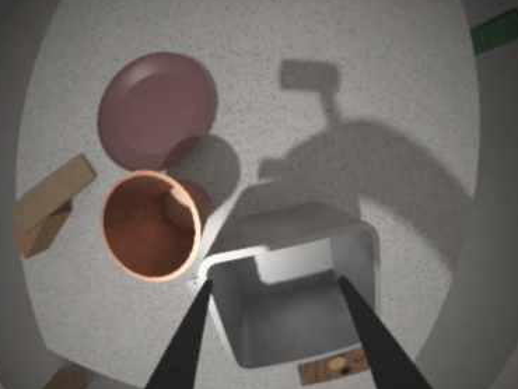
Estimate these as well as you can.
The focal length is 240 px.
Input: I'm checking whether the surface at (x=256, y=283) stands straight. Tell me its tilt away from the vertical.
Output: 90°
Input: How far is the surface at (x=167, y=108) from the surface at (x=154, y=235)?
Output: 13.9 centimeters
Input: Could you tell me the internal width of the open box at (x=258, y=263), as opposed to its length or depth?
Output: 10.0 centimeters
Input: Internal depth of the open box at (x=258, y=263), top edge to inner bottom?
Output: 10.9 centimeters
